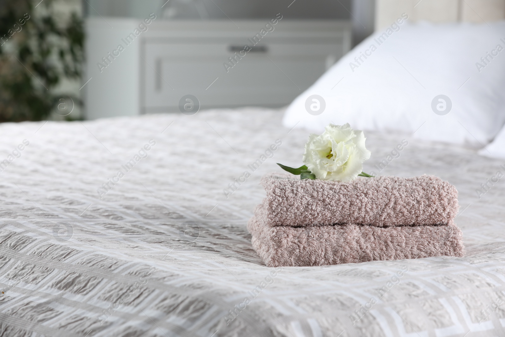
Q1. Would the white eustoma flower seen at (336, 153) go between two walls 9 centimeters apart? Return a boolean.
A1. True

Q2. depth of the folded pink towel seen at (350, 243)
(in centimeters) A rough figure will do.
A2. 95 centimeters

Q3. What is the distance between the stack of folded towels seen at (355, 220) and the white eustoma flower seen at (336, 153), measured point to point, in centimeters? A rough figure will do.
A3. 8 centimeters

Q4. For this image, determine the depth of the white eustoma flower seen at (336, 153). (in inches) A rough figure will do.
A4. 38 inches

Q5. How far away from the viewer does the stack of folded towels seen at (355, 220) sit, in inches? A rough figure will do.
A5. 38 inches

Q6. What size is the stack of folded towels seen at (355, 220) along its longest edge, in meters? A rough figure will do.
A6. 0.22 meters

